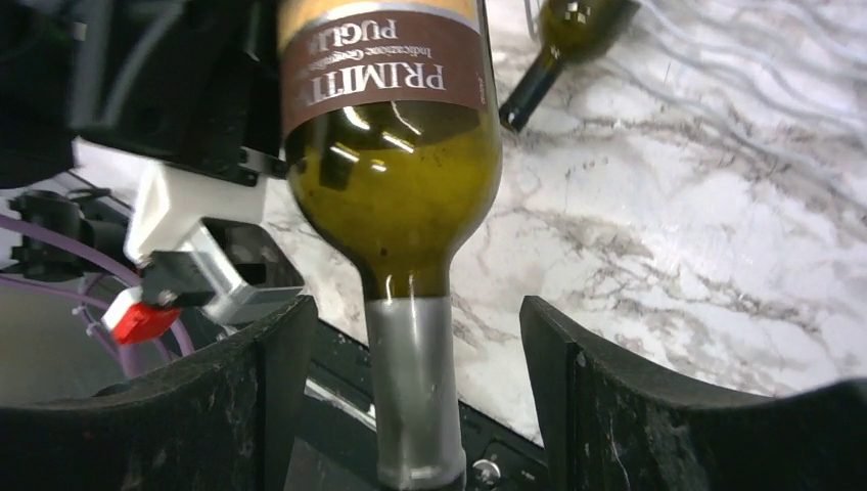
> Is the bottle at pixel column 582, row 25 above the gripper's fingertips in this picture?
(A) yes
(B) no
(A)
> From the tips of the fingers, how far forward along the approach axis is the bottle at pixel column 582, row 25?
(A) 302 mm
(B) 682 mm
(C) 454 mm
(A)
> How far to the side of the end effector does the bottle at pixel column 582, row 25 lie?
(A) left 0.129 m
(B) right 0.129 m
(B)
